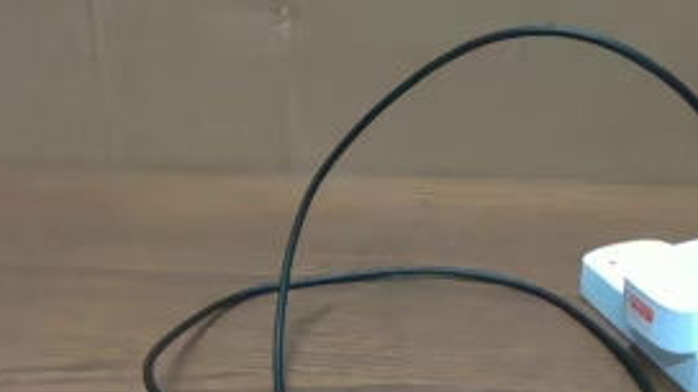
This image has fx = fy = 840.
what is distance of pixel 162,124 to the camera The depth is 0.666 m.
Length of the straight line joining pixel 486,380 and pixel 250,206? Roughly 0.253 m in a straight line.
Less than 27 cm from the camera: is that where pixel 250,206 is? no
